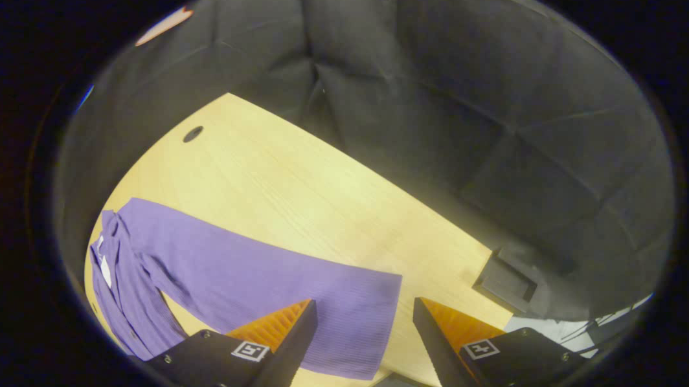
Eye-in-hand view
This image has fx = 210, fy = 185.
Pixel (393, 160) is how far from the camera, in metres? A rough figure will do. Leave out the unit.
0.58
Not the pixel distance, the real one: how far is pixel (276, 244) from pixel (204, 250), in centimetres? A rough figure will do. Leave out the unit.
10
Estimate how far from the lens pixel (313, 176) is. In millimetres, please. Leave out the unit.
246
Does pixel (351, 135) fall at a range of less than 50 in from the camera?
Yes
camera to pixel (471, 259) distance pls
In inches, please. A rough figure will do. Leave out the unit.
7
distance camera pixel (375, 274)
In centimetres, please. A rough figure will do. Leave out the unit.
17
